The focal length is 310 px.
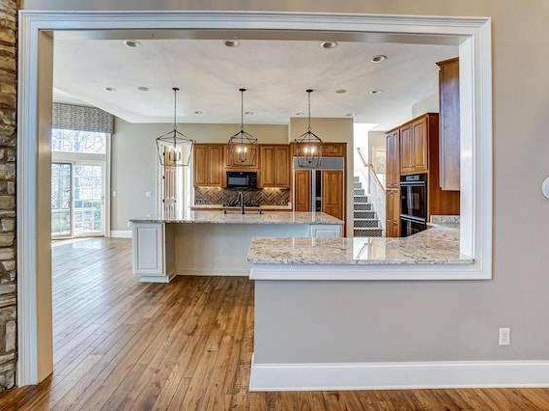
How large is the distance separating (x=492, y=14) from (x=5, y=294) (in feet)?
11.4

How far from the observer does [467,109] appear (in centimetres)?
197

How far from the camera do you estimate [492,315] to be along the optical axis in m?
1.94

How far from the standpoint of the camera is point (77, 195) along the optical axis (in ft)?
25.6

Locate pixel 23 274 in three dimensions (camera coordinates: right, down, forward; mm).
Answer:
(-1562, 431, 1894)

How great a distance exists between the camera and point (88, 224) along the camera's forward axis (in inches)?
314

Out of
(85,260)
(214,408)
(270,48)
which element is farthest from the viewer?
(85,260)

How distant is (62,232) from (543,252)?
355 inches

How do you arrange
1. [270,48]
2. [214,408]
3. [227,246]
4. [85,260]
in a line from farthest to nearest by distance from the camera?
[85,260] → [227,246] → [270,48] → [214,408]

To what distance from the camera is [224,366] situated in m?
2.17

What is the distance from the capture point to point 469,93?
195 cm

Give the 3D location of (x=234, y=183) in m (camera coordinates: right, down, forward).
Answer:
(-0.98, -0.53, 7.43)

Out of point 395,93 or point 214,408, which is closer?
point 214,408

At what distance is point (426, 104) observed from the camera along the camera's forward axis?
5271 millimetres

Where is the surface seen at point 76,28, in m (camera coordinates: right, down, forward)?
(-1.24, -1.11, 1.91)

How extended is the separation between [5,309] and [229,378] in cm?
146

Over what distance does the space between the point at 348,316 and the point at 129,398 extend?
1413mm

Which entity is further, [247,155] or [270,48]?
[247,155]

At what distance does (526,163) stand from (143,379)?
283cm

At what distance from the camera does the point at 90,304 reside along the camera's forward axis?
132 inches

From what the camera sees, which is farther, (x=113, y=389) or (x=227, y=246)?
(x=227, y=246)

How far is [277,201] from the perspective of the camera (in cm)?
786

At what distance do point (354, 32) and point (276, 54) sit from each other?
197 cm
